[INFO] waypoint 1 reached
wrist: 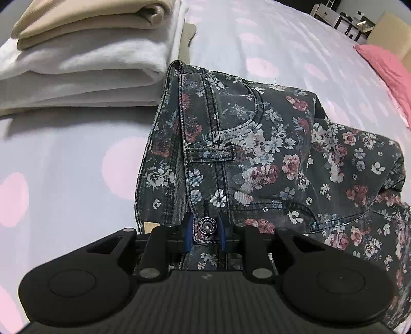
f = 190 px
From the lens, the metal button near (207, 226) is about 14.2 cm away.
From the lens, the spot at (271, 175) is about 15.7 cm away.
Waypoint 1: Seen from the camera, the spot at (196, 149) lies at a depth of 15.5 cm.
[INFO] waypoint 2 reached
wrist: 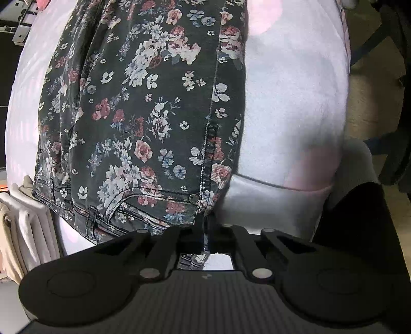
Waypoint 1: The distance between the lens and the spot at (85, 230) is 13.2 cm.
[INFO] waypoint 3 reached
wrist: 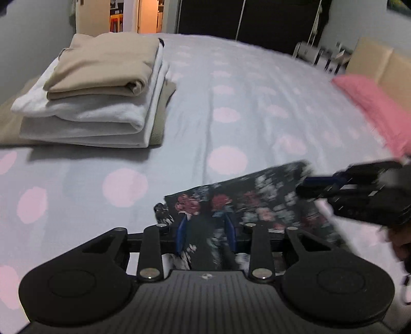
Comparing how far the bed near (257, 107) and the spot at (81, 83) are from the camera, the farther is the bed near (257, 107).
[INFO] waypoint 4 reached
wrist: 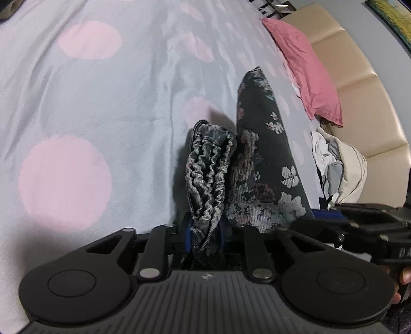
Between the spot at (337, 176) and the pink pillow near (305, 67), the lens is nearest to the spot at (337, 176).
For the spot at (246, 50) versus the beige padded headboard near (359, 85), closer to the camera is the spot at (246, 50).
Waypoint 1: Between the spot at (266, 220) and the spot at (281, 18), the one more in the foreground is the spot at (266, 220).
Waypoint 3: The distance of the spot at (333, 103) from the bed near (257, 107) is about 47.0 cm.
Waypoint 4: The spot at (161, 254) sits 7.2 cm from the camera.
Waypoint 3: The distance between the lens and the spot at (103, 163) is 27.5 cm.
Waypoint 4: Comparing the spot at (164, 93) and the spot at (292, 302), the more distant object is the spot at (164, 93).
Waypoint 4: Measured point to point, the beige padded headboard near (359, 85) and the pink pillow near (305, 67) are 33.3 cm apart.
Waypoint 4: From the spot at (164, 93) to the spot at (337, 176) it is 59.3 cm.
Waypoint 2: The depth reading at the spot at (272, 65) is 10.9 cm.
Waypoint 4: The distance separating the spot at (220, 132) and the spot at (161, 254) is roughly 11.9 cm.
